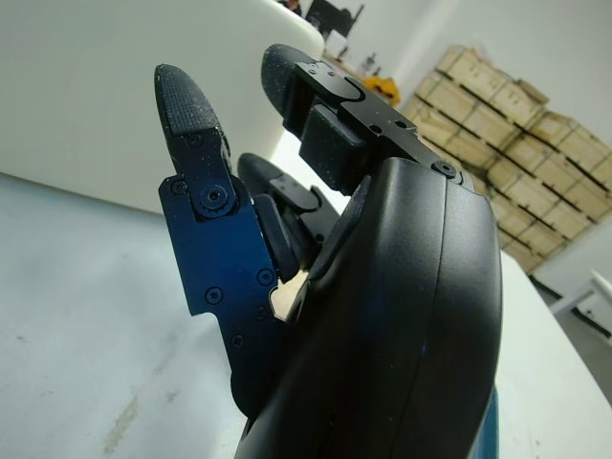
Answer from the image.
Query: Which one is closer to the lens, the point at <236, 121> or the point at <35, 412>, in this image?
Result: the point at <35, 412>
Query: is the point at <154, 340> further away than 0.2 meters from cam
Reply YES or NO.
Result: NO
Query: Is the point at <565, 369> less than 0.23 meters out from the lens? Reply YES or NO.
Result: NO
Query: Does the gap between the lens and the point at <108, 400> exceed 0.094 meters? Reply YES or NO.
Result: YES
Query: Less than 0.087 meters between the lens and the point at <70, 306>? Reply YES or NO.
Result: NO
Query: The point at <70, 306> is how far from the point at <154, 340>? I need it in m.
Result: ~0.045 meters
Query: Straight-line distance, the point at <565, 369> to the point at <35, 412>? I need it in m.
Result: ~0.572 meters
